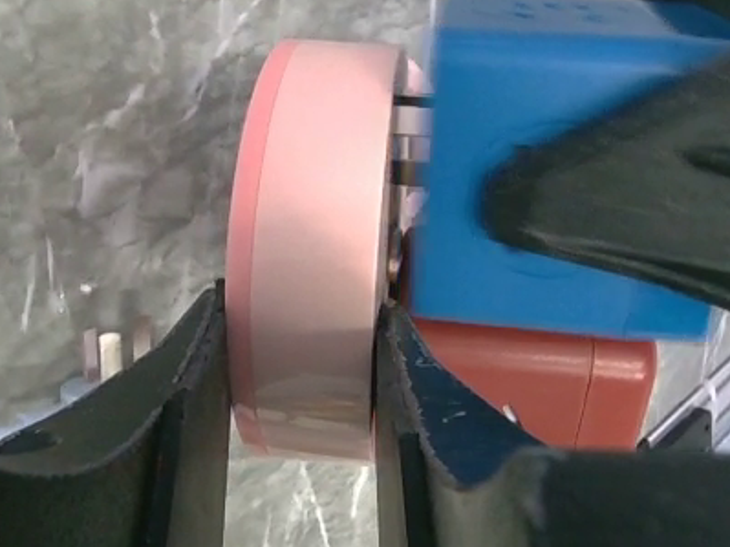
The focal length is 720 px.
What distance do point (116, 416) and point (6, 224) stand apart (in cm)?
15.4

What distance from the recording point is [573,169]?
11.9cm

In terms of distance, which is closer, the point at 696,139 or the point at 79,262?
the point at 696,139

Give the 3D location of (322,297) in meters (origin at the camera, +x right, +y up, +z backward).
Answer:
(-0.008, -0.004, -0.132)

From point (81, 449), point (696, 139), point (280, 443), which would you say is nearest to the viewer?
point (81, 449)

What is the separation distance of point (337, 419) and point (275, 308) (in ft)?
0.091

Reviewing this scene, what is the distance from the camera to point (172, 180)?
0.247 meters

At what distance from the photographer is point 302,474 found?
1.032 feet

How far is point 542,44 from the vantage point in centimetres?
12.1

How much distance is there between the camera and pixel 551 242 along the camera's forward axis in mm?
126

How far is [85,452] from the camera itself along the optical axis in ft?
0.238

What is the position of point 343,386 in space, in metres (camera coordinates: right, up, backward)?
(-0.004, -0.022, -0.139)

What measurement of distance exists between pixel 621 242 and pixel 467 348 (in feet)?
0.150

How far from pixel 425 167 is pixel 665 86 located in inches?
1.67

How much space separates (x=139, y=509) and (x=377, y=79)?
95 mm

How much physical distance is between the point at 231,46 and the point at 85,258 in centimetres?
9.1

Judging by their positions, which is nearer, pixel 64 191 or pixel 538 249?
pixel 538 249

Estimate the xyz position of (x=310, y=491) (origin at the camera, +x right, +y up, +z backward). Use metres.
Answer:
(-0.024, -0.095, -0.320)

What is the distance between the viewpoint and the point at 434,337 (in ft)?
0.518

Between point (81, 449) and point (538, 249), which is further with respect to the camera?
point (538, 249)

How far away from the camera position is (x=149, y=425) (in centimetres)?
8.2

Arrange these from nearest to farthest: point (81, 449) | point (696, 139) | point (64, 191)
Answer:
1. point (81, 449)
2. point (696, 139)
3. point (64, 191)

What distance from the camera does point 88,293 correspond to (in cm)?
23.5
